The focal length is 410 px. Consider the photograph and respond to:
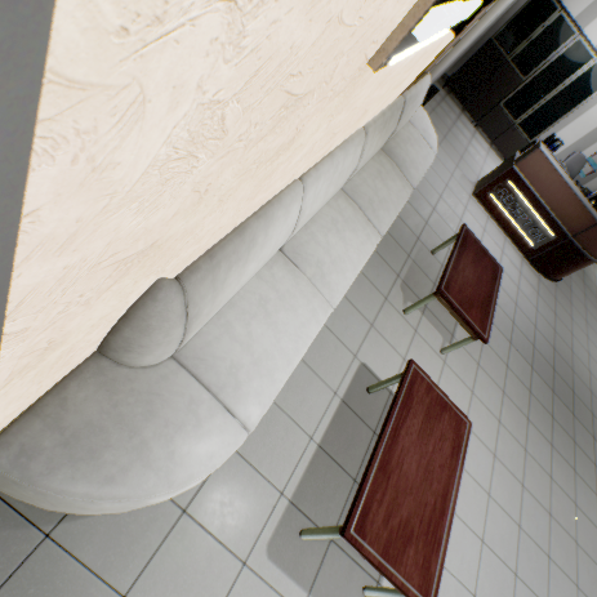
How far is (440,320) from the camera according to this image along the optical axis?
505 cm

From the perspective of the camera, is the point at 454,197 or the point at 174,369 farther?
the point at 454,197

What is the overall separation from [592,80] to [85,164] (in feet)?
34.4

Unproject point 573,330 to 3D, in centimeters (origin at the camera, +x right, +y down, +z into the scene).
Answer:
(494, 62, 766)

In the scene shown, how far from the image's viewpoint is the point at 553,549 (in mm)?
4295

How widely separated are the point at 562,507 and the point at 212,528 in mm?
4479

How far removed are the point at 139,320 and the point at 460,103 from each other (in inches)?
387

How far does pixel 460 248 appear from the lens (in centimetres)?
500

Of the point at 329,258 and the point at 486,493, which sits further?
the point at 486,493

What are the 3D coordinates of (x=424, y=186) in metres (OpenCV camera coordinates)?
(1.92, -1.69, 6.58)

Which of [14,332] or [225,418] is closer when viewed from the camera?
[14,332]

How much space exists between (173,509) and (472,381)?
12.4 ft

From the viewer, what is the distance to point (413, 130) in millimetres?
5484

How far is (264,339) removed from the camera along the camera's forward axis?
8.00 feet

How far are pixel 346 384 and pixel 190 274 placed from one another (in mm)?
2212

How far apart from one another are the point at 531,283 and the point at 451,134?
3.28 m

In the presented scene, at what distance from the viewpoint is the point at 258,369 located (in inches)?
91.7

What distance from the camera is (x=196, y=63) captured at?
692 mm

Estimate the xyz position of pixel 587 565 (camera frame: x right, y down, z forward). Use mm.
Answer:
(3233, 3006, 4534)

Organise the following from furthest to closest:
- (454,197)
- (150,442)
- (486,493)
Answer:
1. (454,197)
2. (486,493)
3. (150,442)

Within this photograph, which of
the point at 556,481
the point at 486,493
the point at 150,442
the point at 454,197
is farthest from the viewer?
the point at 454,197

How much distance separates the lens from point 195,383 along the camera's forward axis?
207 cm

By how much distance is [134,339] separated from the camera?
174cm
